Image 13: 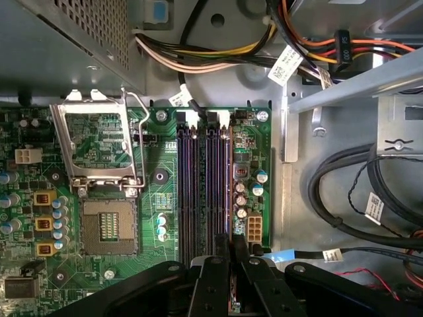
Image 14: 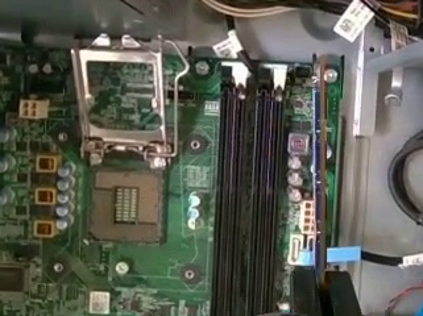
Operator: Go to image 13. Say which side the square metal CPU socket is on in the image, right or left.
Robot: left
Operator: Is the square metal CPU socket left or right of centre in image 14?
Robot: left
